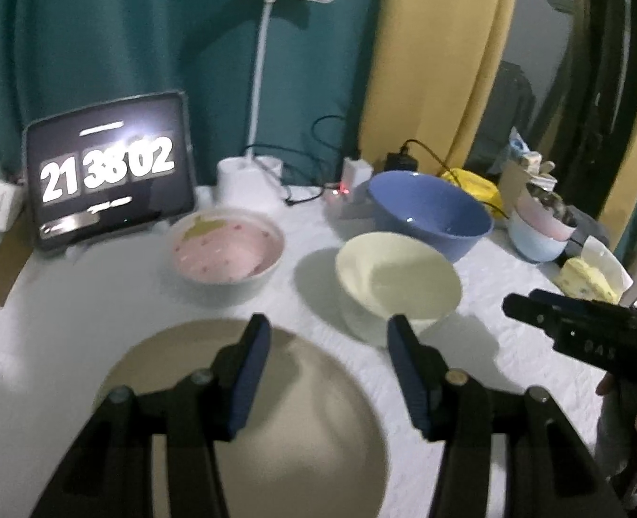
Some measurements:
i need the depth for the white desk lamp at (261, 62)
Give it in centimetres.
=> around 29.5 centimetres
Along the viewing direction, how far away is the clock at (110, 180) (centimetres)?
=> around 29.0 centimetres
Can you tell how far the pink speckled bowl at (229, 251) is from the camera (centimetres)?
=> around 31.6 centimetres
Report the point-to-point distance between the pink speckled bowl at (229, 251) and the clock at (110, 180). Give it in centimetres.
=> around 18.9 centimetres
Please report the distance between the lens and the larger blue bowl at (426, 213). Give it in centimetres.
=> around 40.4 centimetres
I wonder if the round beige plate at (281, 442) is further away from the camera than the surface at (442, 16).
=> no
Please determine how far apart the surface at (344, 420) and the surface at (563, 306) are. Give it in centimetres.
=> around 19.4 centimetres
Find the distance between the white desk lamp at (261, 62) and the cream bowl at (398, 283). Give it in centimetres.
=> around 31.3 centimetres
